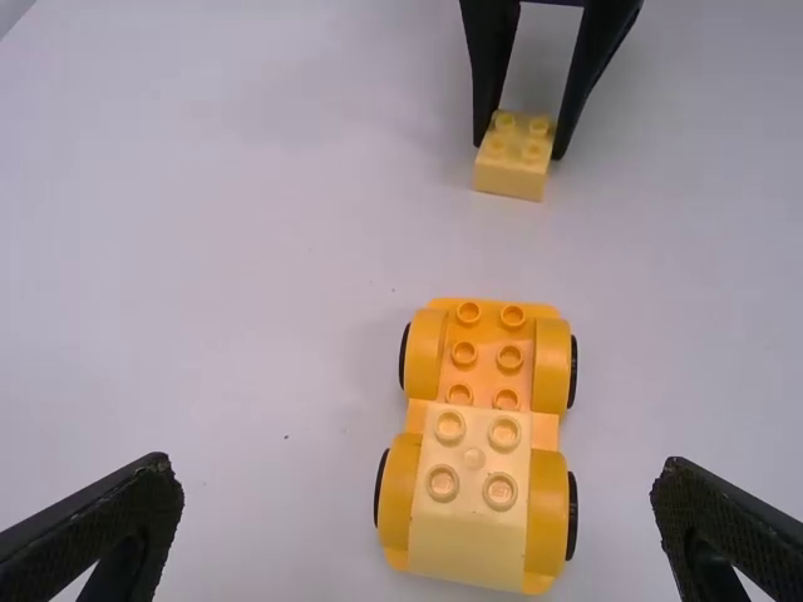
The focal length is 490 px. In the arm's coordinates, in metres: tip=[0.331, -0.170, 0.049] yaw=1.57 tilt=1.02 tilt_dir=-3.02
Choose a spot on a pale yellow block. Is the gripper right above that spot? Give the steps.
Pale yellow block: at (471, 544)
Spot straight below the gripper: (447, 517)
Error right in the image ~ 0.006 m
Error up in the image ~ -0.007 m
Image right, in the arm's axes = (cos(yaw), sin(yaw)) = (cos(1.57), sin(1.57)) = (0.001, 1.000)
Image up, in the arm's axes = (-sin(yaw), cos(yaw)) = (-1.000, 0.001)
Move = error right * image right + error up * image up = 0.006 * (0.001, 1.000) + (-0.007) * (-1.000, 0.001) = (0.007, 0.006) m
Target = tip + move = (0.331, -0.170) + (0.007, 0.006) = (0.338, -0.164) m
Length of the move = sqrt(0.007**2 + 0.006**2) = 0.009 m
Lined up (within 0.02 m)? 0.009 < 0.02, so yes
